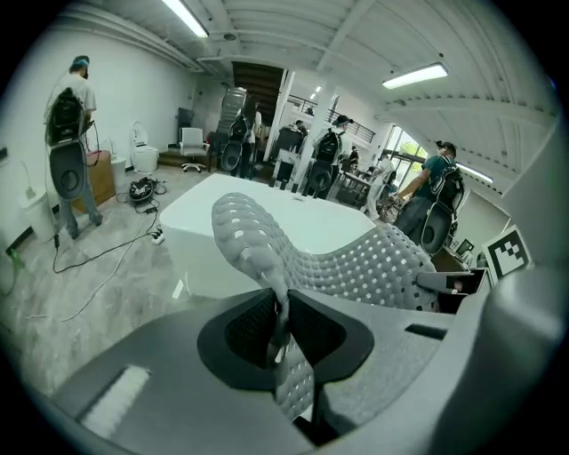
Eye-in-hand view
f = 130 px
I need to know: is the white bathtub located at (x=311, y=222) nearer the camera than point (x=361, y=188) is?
yes
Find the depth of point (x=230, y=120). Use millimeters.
~2486 mm
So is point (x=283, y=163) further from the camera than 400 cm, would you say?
no
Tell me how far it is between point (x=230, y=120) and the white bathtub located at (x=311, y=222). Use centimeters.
~324.0 cm
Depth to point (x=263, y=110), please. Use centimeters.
~323.6 cm
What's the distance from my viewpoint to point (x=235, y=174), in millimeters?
~2248 mm
